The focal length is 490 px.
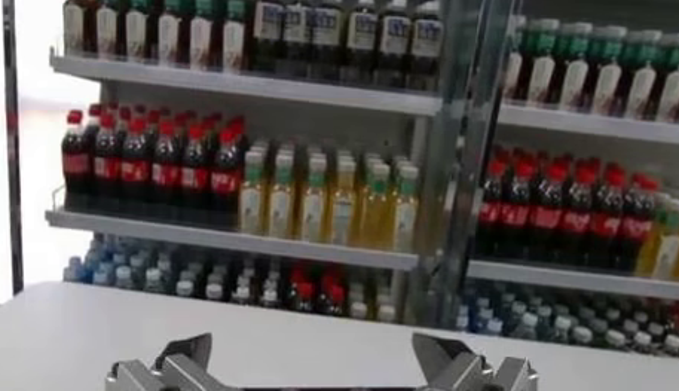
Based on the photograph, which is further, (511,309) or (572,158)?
(572,158)

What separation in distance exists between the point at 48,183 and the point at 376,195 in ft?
3.955

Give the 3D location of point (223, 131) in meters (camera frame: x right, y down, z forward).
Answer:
(-0.281, -0.153, 1.171)

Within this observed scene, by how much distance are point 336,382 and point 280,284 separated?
0.792m

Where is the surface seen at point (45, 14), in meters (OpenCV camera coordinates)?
(-0.952, -0.588, 1.518)

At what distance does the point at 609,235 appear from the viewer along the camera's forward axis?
3.951ft

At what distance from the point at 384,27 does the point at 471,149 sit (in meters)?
0.339

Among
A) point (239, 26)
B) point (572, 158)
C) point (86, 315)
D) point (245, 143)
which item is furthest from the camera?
point (572, 158)

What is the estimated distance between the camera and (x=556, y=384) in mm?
555

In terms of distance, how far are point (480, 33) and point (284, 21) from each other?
1.367 ft

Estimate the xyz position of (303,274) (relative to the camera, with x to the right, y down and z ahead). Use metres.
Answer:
(-0.095, 0.204, 1.261)

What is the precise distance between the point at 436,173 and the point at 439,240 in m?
0.152

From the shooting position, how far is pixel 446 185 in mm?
1065

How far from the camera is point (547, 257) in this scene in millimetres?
1217

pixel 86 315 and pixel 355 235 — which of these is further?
pixel 355 235

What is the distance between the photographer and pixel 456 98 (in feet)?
3.492

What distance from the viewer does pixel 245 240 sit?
1.124 metres

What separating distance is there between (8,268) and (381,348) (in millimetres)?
1786

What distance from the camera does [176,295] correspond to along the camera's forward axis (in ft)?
3.885

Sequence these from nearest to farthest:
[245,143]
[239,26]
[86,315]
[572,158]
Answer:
[86,315] → [239,26] → [245,143] → [572,158]

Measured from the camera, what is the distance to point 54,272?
1692mm

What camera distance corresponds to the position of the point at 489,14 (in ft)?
3.258

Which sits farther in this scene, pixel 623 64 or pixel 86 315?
pixel 623 64
